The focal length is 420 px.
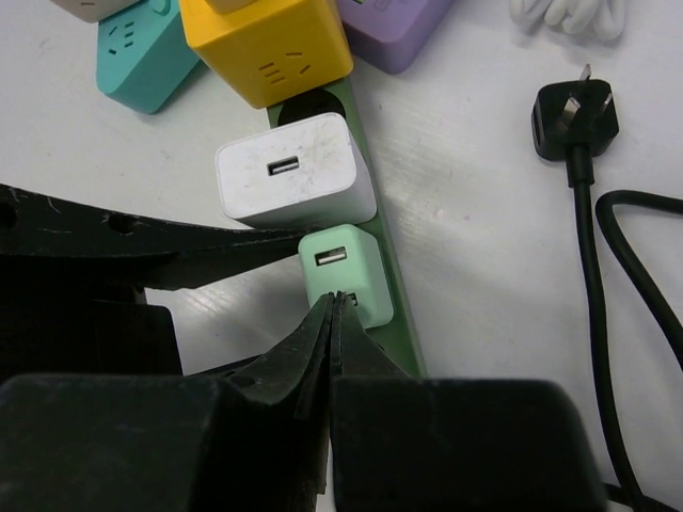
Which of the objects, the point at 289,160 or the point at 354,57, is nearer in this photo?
the point at 289,160

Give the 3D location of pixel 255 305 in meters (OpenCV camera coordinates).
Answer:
(-0.056, 0.031, 0.247)

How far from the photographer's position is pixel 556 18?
0.211m

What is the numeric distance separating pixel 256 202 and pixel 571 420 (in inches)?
5.52

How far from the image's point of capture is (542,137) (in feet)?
0.678

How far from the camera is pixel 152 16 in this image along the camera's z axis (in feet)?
0.784

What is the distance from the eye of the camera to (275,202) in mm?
157

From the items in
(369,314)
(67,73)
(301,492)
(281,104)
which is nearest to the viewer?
(301,492)

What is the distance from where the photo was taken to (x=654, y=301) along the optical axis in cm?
17.1

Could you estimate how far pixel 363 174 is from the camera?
0.169m

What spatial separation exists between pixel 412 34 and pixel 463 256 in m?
0.120

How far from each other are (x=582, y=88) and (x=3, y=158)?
38.1 centimetres

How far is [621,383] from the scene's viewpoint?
201mm

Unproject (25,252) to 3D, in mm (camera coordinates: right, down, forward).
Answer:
(-87, 0, 111)

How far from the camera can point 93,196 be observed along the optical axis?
282 mm

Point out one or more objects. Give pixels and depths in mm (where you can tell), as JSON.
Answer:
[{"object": "white charger", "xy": [294, 172], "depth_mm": 157}, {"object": "olive power strip", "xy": [397, 289]}]

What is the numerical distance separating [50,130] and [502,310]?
326 mm

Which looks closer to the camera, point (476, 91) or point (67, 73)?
point (476, 91)
